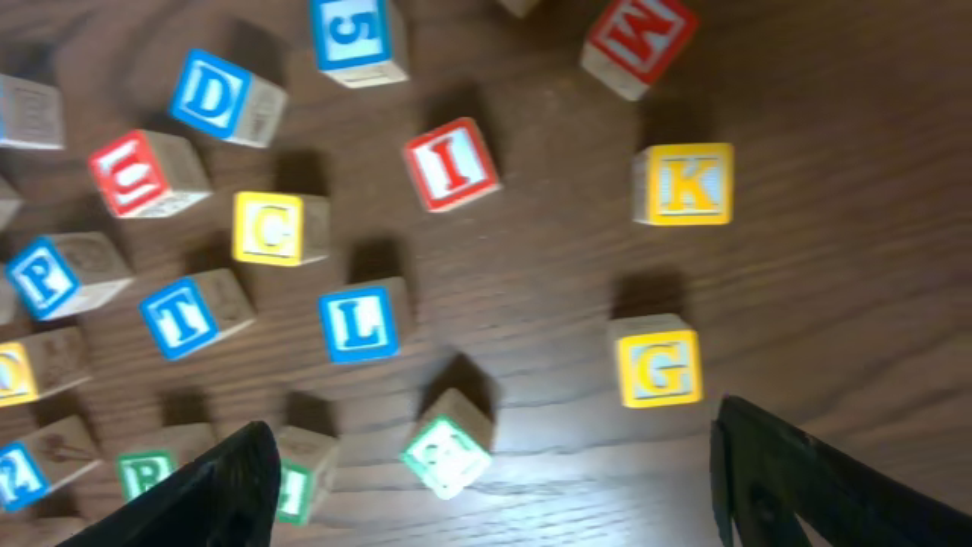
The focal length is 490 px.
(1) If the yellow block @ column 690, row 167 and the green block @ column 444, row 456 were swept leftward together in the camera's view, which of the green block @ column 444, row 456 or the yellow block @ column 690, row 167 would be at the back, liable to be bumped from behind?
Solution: the yellow block
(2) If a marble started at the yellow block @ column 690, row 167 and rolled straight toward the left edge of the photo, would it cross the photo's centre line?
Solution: yes
